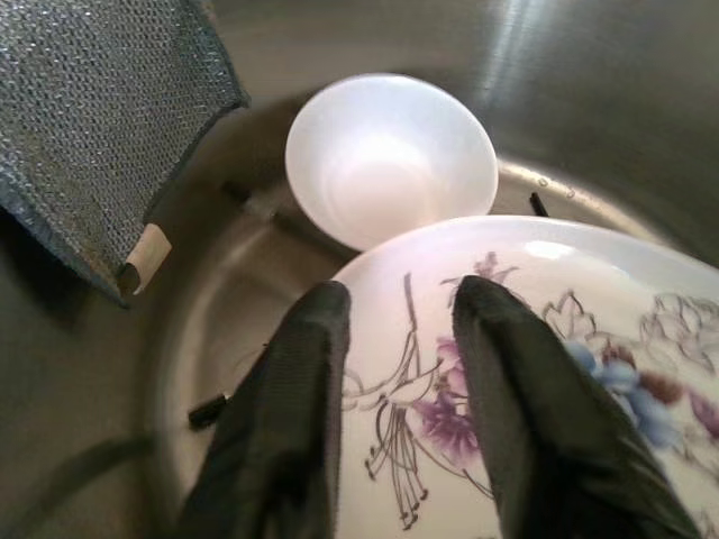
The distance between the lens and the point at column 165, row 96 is 17.7 cm.
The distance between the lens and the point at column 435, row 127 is 26.2 cm.
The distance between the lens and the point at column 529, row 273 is 21.0 cm.
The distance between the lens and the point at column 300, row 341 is 7.3 cm.
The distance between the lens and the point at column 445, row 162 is 26.2 cm.
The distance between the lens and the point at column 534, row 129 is 26.5 cm.
